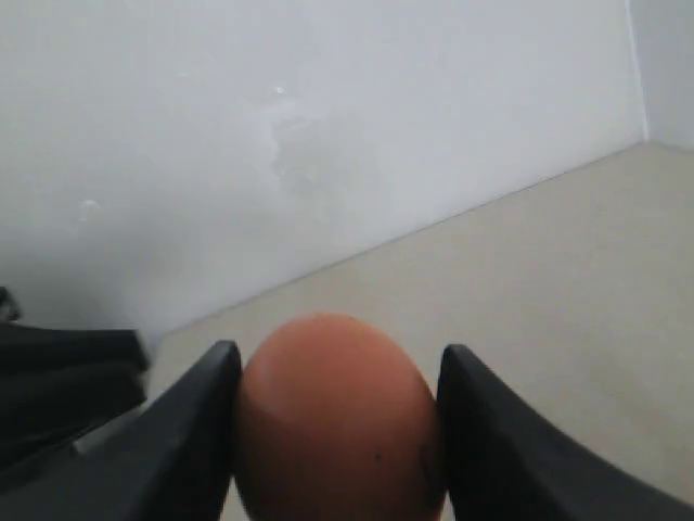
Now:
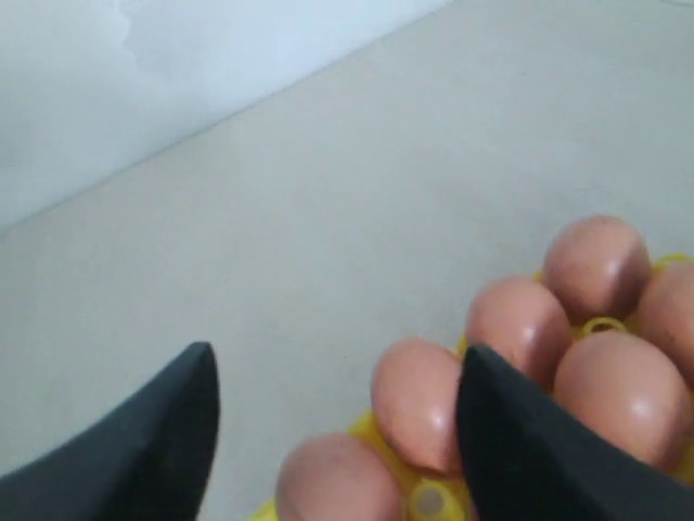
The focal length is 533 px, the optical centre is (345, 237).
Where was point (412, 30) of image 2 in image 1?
[551, 193]
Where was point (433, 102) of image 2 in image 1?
[574, 274]
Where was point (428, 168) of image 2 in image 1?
[570, 349]
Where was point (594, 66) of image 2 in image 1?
out of view
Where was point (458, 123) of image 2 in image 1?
[602, 302]
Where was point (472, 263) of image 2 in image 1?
hidden
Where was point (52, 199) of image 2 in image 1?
[202, 315]
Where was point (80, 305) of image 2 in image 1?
hidden
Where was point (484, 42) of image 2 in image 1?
[629, 216]
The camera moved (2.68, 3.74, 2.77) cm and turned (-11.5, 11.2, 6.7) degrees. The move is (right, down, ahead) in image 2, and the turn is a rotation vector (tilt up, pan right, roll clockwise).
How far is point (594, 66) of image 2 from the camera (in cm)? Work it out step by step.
Same point in image 1: out of view, so can't triangulate
Depth ≈ 45.6 cm
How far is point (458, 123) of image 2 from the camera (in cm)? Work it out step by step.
Same point in image 1: (602, 302)
Lens distortion: small
With the camera's turn undone = (602, 302) rotated by (11.5, -11.2, -6.7) degrees = (483, 171)
Disparity in y = 171 - 123 = 48 px
Pixels from centre = 171 - 237 = -66 px
Depth = (focal length * move down - pixels from centre * move ahead) / disparity = (533 * 3.74 - (-66) * 2.77) / 48 = (1993.42 - (-182.82)) / 48 = 2176.24 / 48 = 45.3 cm
